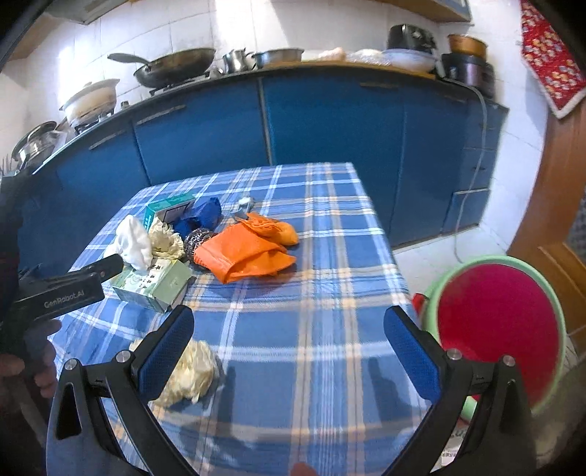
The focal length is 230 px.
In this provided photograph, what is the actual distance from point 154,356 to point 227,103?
61.5cm

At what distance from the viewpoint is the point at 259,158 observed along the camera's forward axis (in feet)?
2.042

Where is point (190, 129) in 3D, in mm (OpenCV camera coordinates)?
(-276, -311, 522)

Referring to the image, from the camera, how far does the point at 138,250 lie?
0.691 ft

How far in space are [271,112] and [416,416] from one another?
2.189 feet

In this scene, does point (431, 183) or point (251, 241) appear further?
point (431, 183)

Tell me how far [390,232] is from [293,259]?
0.832 metres

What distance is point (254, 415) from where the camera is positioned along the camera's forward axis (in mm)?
126

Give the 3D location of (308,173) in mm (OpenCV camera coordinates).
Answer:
(36, -140, 438)

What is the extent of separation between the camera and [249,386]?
14.5cm

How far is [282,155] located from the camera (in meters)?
0.631

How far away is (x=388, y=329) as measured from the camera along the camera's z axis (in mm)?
104

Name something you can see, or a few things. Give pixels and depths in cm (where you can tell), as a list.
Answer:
- crumpled cream paper ball [191,369]: 12.6 cm
- wooden door [556,220]

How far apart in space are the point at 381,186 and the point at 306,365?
757mm

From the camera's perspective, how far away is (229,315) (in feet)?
0.652

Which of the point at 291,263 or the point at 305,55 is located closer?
the point at 291,263

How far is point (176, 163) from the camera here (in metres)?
0.568
